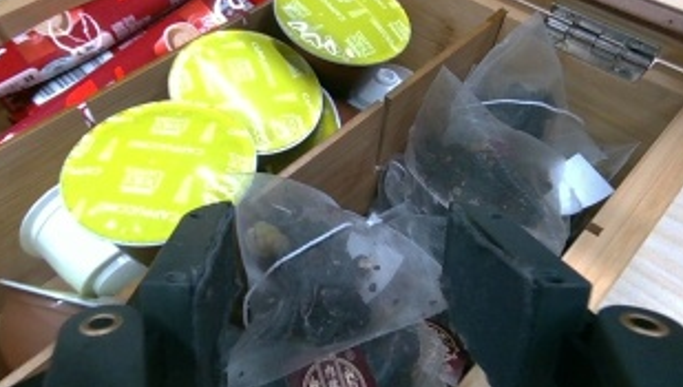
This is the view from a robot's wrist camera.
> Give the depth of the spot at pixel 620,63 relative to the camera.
170 millimetres
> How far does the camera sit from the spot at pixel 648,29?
161 millimetres
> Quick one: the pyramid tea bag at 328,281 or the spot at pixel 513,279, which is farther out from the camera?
The pyramid tea bag at 328,281
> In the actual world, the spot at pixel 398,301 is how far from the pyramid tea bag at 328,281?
17 millimetres
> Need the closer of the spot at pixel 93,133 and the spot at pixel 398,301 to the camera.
The spot at pixel 398,301
